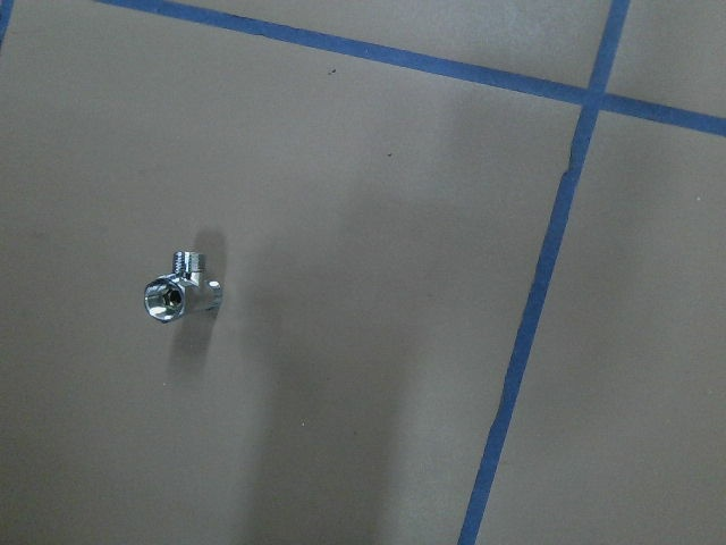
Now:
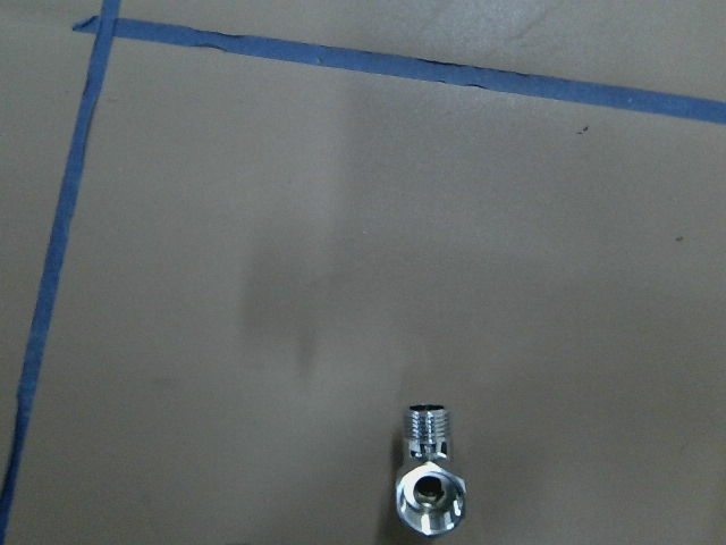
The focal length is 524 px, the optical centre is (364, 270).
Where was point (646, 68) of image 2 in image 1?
[379, 28]
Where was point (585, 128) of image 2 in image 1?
[334, 71]
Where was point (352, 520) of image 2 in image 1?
[156, 336]
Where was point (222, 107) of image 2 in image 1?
[89, 42]
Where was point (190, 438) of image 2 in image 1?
[54, 274]
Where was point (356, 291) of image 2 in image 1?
[170, 179]
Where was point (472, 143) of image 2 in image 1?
[255, 77]
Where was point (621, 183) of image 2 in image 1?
[354, 112]
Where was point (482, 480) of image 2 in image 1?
[243, 314]
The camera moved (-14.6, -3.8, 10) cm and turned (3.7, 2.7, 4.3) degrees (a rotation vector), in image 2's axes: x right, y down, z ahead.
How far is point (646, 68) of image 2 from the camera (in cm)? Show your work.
Same point in image 1: (379, 28)
Lens distortion: small
Without the rotation = (379, 28) rotated by (-3.7, -2.7, -4.3) degrees = (338, 68)
Shift in x = 338 - 646 = -308 px
Pixels from centre = 338 - 364 = -26 px
Depth = (focal length * move right - pixels from centre * move ahead) / shift = (524 * (-14.6) - (-26) * 10) / (-308) = (-7650.4 - (-260)) / (-308) = -7390.4 / (-308) = 24.0 cm
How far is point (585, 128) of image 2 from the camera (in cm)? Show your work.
Same point in image 1: (334, 71)
Lens distortion: small
Without the rotation = (334, 71) rotated by (-3.7, -2.7, -4.3) degrees = (297, 112)
Shift in x = 297 - 585 = -288 px
Pixels from centre = 297 - 364 = -67 px
Depth = (focal length * move right - pixels from centre * move ahead) / shift = (524 * (-14.6) - (-67) * 10) / (-288) = (-7650.4 - (-670)) / (-288) = -6980.4 / (-288) = 24.2 cm
